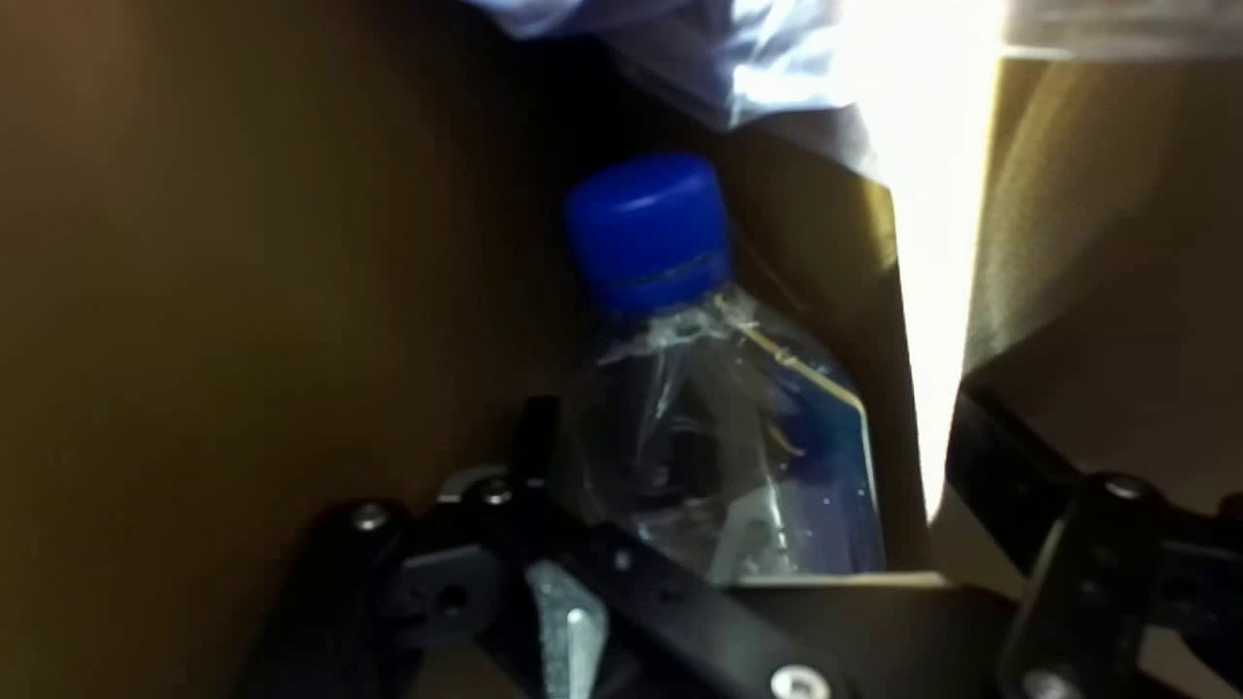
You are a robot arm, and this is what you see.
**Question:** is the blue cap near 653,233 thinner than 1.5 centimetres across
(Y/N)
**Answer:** N

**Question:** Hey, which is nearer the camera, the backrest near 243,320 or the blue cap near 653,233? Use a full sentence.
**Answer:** Weighing the backrest near 243,320 against the blue cap near 653,233 for camera distance, the nearer is the backrest.

